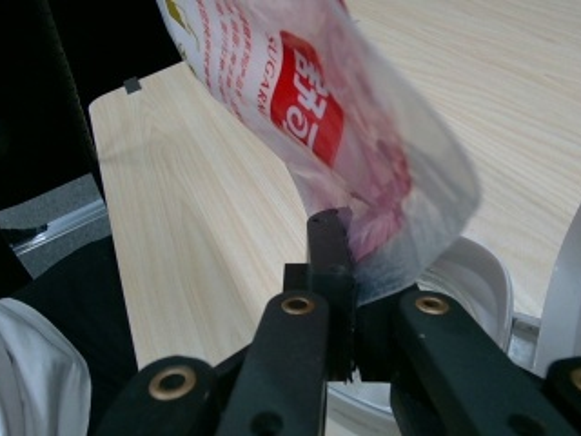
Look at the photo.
Question: Estimate depth: point (538, 307). Report lengths in inches. Round it. Reply in plain English.
Answer: The depth is 9 in.

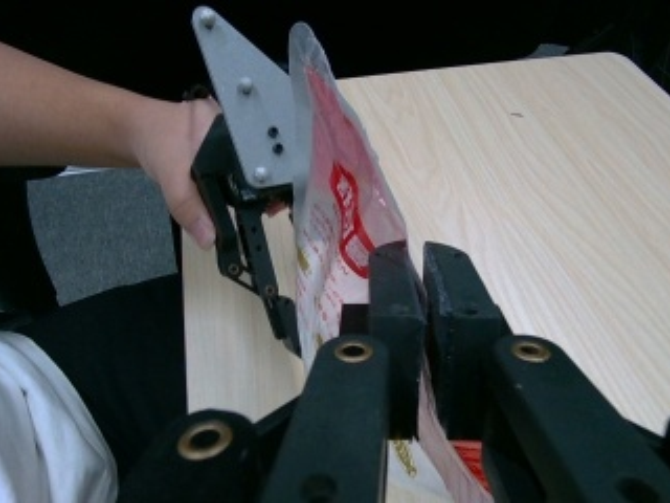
Question: Estimate depth: point (239, 70). Report lengths in inches. Round it. Reply in plain English.
Answer: The depth is 8 in.

